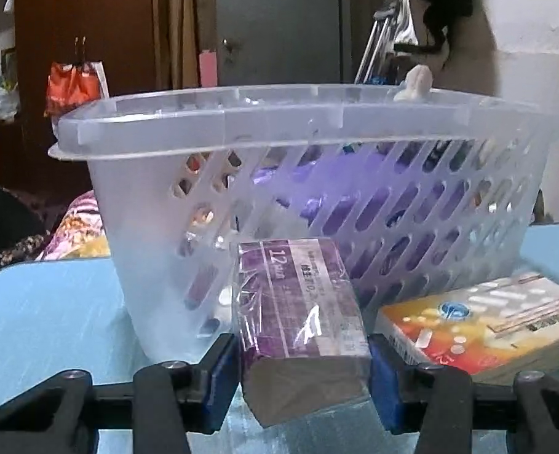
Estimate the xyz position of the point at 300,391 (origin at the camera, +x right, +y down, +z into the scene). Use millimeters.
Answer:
(6, 49, 130)

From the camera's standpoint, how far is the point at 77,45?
210.8 centimetres

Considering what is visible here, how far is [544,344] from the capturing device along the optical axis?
193 millimetres

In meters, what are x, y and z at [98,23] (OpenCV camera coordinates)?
(-0.951, -1.063, 2.090)

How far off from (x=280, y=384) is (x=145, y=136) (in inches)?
3.88

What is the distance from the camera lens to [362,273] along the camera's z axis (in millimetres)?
231

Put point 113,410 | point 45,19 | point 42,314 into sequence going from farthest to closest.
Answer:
point 45,19 > point 42,314 > point 113,410

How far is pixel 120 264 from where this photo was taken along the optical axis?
0.207 meters

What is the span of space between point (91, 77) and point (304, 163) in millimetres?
2296

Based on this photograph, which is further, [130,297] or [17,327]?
[17,327]

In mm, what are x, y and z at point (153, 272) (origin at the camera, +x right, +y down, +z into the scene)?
(-56, 20, 199)

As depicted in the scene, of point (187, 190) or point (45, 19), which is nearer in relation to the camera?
point (187, 190)

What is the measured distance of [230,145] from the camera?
0.558 ft

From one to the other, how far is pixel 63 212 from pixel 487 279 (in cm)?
139.6

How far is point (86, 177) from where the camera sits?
7.671 feet

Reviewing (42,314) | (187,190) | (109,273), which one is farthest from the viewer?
(109,273)

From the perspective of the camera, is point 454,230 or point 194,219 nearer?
point 194,219

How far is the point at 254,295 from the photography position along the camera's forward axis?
0.153 meters

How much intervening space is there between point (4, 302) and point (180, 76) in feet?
8.088

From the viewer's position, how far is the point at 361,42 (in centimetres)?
250.0

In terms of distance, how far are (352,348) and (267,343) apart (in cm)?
2.5

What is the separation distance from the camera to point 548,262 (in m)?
0.335

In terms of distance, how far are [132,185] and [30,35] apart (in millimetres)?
2473
